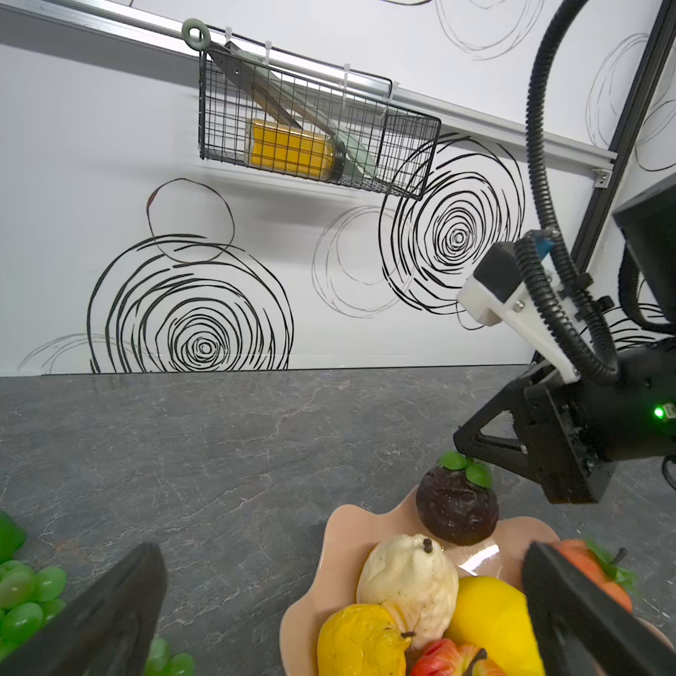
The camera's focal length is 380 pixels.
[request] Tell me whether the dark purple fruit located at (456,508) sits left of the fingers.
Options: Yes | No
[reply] No
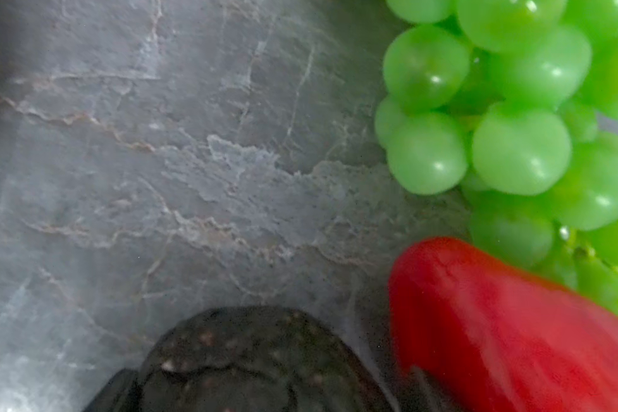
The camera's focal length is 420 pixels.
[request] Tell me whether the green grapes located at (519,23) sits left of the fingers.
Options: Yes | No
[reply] No
